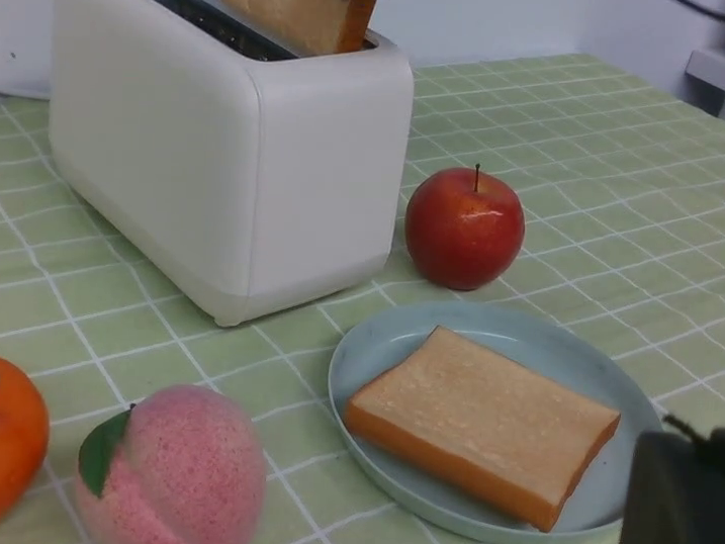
camera-to-spot at pixel 506,125 distance: 36.8 inches
camera-to-spot at pixel 390,102 distance: 19.9 inches
camera-to-spot at pixel 522,521 distance: 16.9 inches
